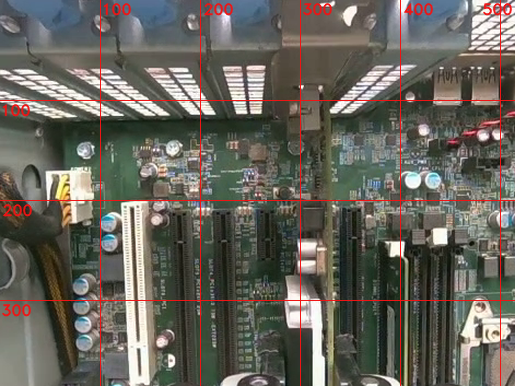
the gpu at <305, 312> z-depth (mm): 133
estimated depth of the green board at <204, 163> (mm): 210
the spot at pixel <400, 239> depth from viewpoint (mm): 207
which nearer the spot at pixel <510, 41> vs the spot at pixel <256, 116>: spot at pixel <510, 41>
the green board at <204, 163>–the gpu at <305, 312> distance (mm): 101
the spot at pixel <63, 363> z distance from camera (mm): 208
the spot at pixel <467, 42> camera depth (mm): 101
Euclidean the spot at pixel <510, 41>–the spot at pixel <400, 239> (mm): 97
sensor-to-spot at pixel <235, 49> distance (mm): 102
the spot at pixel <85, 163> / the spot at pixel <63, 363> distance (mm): 97
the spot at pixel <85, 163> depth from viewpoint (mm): 211
